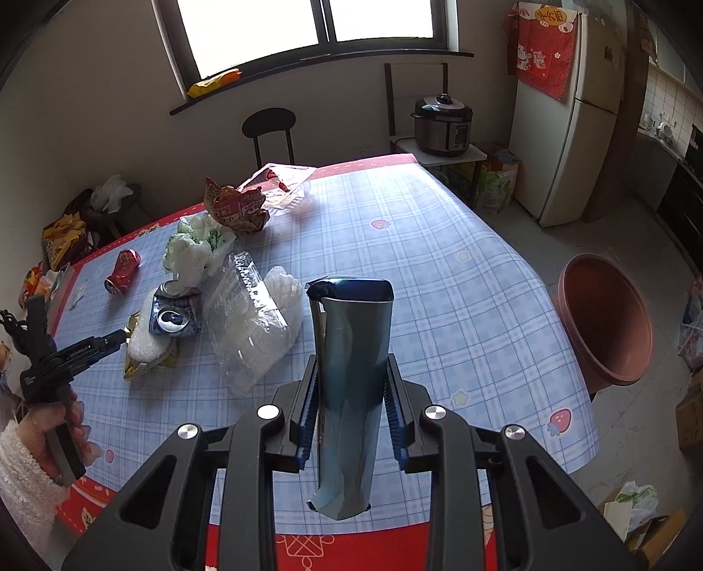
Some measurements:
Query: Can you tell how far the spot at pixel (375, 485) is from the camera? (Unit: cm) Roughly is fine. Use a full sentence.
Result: The spot at pixel (375, 485) is at a depth of 22 cm.
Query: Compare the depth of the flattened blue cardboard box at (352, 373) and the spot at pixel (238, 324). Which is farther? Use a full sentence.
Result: Between the flattened blue cardboard box at (352, 373) and the spot at pixel (238, 324), the object deeper in the scene is the spot at pixel (238, 324).
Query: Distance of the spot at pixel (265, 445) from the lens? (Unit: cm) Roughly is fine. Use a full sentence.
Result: Measured from the camera, the spot at pixel (265, 445) is 6 cm away.
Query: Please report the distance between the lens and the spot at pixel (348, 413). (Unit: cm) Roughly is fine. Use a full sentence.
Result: The z-distance from the camera to the spot at pixel (348, 413) is 10 cm.
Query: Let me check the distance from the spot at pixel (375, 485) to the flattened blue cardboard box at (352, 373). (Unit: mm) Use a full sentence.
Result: The 3D distance between the spot at pixel (375, 485) and the flattened blue cardboard box at (352, 373) comes to 201 mm.
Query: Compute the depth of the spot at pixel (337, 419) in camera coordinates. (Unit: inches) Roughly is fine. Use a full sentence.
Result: Seen from the camera, the spot at pixel (337, 419) lies at a depth of 4 in.
